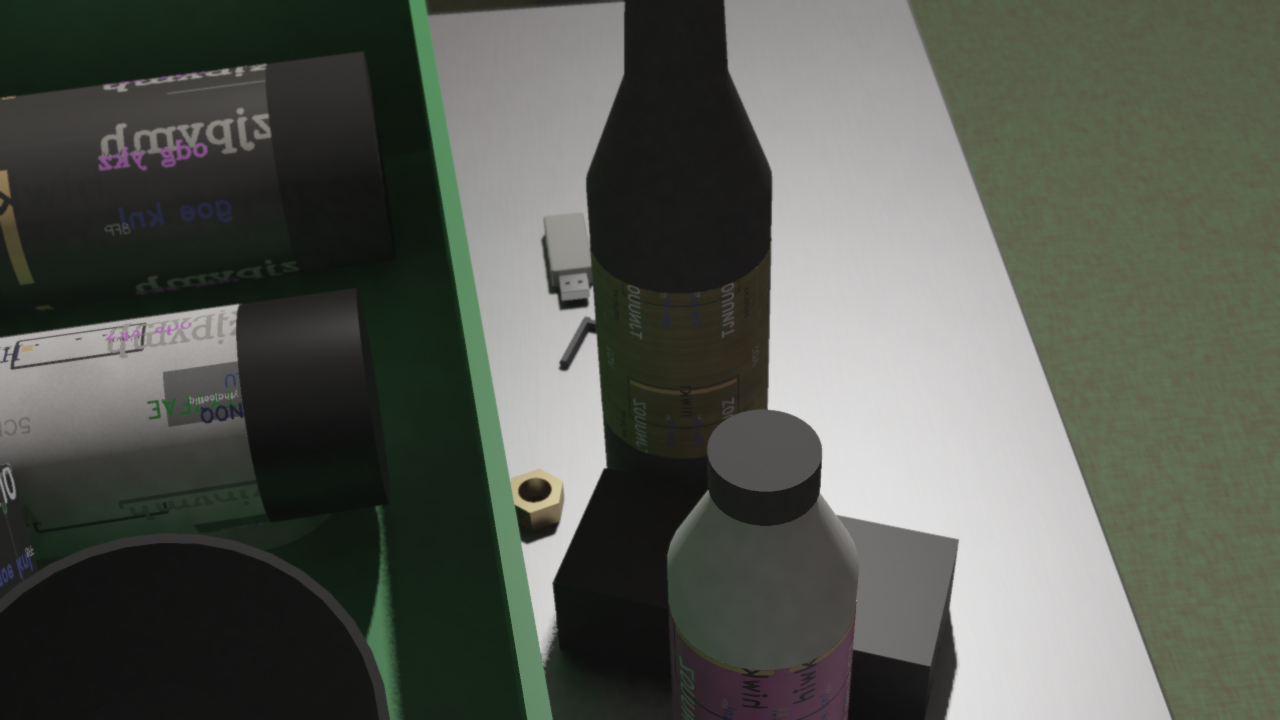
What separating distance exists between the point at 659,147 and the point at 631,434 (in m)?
0.119

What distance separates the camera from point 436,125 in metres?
0.597

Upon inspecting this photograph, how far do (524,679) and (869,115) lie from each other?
0.453m

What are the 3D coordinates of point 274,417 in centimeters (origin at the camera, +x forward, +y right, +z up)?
(54.1, -11.8, -1.9)

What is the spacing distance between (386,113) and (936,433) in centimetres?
29.9

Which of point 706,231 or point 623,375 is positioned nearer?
point 706,231

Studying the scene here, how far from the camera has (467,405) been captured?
2.162 ft

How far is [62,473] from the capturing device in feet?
1.753

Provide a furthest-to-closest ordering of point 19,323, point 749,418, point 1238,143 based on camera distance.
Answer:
point 1238,143, point 19,323, point 749,418

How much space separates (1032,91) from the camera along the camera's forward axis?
1980mm

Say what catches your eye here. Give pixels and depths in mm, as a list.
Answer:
- nut (538, 488): 623 mm

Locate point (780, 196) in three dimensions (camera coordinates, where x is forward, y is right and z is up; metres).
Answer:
(0.756, 0.063, 0.074)

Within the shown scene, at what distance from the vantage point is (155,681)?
49.9cm

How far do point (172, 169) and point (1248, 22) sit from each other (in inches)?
68.21

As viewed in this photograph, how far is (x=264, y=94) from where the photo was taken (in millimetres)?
670

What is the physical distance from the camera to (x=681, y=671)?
0.480m

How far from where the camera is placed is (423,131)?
2.561ft

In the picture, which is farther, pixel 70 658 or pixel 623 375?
pixel 623 375
